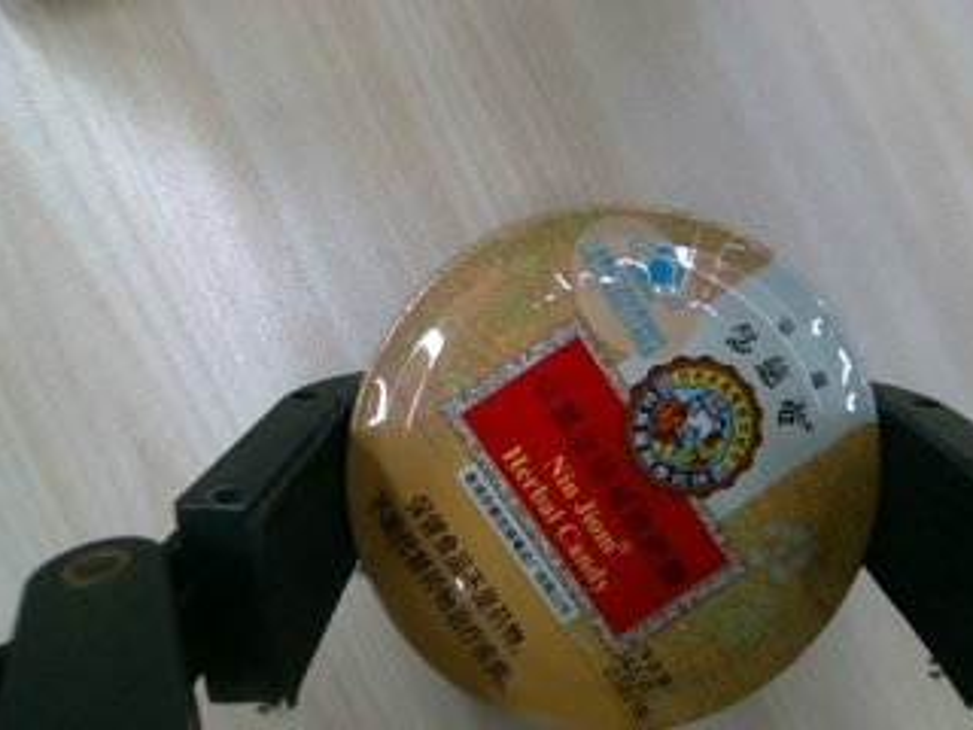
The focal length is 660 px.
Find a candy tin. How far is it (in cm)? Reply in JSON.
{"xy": [615, 430], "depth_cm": 7.9}
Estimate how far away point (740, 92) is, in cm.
11.8
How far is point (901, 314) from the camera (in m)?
0.123
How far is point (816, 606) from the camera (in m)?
0.083
